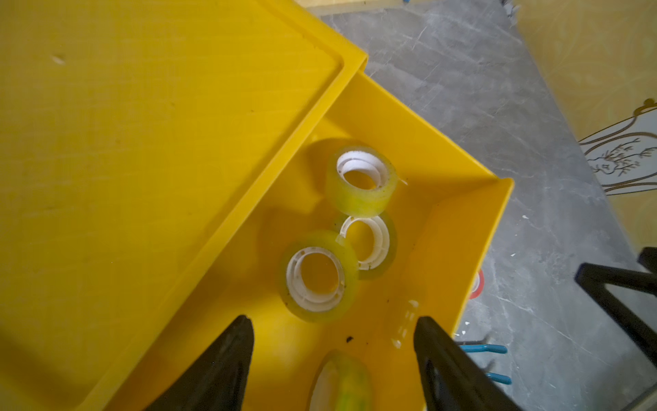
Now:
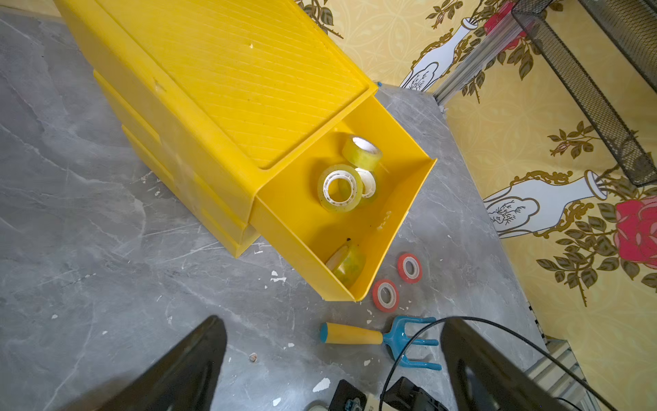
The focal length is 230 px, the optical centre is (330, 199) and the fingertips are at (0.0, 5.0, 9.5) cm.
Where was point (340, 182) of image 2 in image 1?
[318, 257]
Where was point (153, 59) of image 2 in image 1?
out of view
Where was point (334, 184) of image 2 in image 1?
[310, 263]
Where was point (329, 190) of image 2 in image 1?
[301, 275]
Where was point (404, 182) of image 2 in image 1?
[446, 205]
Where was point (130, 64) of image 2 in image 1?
out of view
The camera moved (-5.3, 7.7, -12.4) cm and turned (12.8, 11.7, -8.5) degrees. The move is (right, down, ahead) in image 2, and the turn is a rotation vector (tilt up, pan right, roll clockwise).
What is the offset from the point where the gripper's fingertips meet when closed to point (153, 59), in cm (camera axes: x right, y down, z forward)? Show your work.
Match in image 1: out of view, so can't triangulate
Depth ≈ 16.3 cm
Right of the camera ≈ -12.6 cm
Down from the camera ≈ -9.3 cm
Offset = (right, down, depth) - fingertips = (-12.6, -9.3, 16.3) - (0.0, 5.0, 9.5) = (-12.6, -14.3, 6.8) cm
Is that point where the fingertips would close? no
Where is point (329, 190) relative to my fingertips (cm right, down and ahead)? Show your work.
Match in image 1: (301, 275)
Lens distortion: small
Corrected for the turn = (301, 275) rotated by (-12.8, -11.7, 8.5) degrees = (228, 334)
Shift in y = 334 - 190 = 144 px
Pixels from centre = 334 - 199 = 135 px
Depth = (focal length * move down - pixels from centre * move ahead) / shift = (230 * 7.7 - 135 * (-12.4)) / 144 = (1771 - (-1674)) / 144 = 3445 / 144 = 23.9 cm
Right of the camera = (x - centre x) * depth / focal length = (329 - 330) * 23.9 / 230 = -0.1 cm
Down from the camera = (y - centre y) * depth / focal length = (190 - 199) * 23.9 / 230 = -0.9 cm
Offset = (right, down, depth) - fingertips = (-0.1, -0.9, 23.9) - (0.0, 5.0, 9.5) = (-0.1, -5.9, 14.4) cm
Is that point where the fingertips would close? no
